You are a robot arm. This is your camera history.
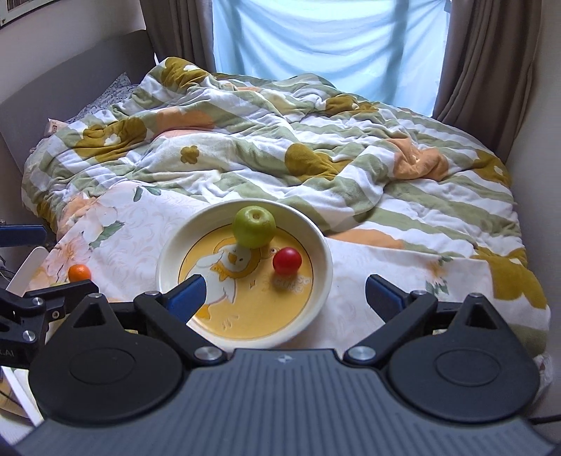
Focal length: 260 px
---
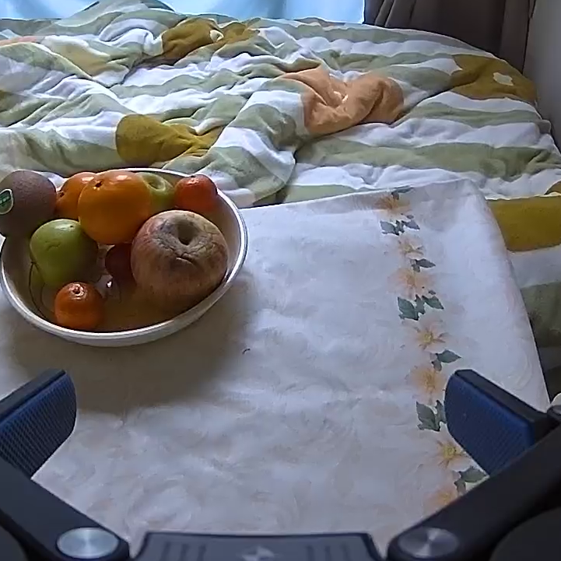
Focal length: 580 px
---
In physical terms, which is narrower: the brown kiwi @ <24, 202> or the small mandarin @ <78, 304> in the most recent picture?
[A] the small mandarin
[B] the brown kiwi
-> A
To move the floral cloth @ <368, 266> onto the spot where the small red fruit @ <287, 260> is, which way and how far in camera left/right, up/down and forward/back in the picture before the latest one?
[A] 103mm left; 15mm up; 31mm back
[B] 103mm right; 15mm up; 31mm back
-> A
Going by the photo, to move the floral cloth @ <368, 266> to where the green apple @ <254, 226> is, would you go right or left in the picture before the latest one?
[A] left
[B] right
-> A
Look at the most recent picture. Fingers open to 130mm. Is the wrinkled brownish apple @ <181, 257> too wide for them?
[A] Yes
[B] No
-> B
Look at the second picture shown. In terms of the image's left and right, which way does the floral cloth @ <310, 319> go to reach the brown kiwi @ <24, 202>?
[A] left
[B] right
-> A
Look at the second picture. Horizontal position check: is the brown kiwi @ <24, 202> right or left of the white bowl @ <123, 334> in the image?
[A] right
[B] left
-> B
